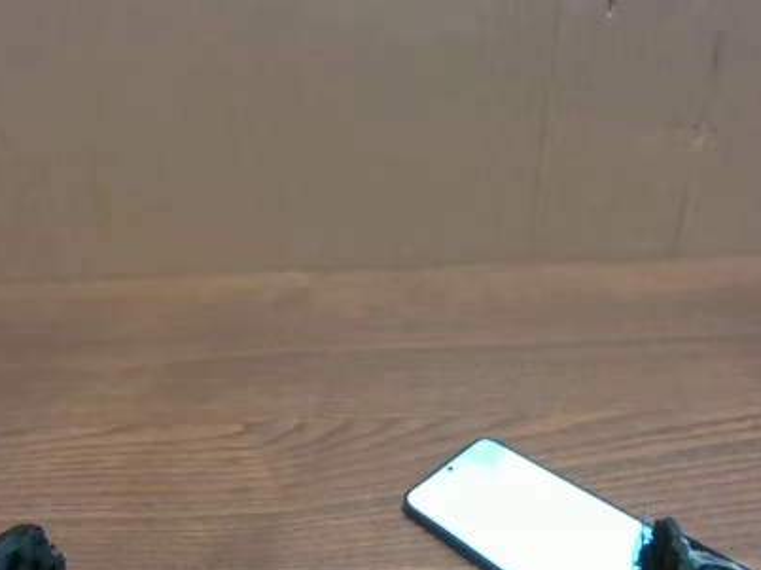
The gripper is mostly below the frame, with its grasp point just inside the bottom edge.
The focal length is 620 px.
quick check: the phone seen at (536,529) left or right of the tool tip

right

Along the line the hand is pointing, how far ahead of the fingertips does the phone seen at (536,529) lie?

16.9 centimeters

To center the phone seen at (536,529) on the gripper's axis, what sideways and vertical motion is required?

right 9.3 centimeters / down 15.1 centimeters

